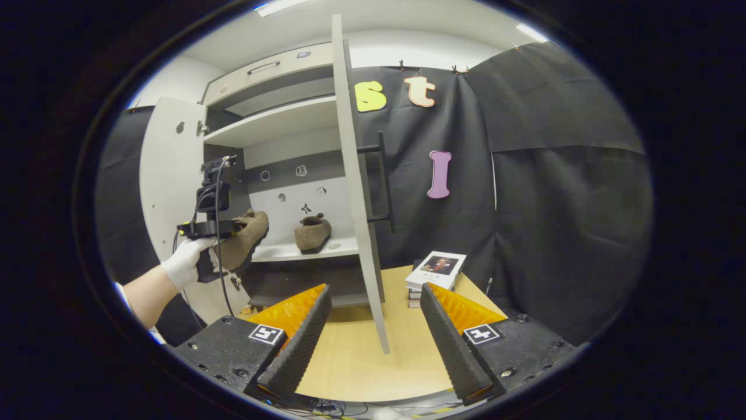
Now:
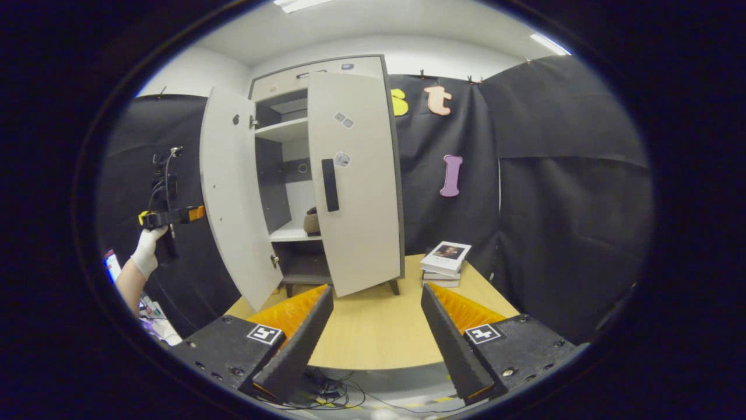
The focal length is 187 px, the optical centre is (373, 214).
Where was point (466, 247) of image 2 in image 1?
[460, 258]
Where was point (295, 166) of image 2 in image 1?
[257, 174]
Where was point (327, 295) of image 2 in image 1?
on the gripper
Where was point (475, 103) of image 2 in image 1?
[462, 93]
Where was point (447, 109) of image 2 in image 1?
[431, 101]
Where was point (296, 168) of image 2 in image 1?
[259, 176]
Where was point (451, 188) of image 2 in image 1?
[440, 188]
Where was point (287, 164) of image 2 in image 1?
[249, 172]
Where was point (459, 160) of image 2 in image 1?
[447, 156]
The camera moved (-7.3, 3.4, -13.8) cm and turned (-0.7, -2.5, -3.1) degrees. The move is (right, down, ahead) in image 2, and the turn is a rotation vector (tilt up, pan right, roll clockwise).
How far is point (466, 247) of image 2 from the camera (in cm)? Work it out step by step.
Match in image 1: (460, 258)
Lens distortion: too large to triangulate
Estimated depth: about 86.1 cm
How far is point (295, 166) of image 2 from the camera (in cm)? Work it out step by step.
Match in image 1: (257, 174)
Lens distortion: too large to triangulate
Estimated depth: about 82.8 cm
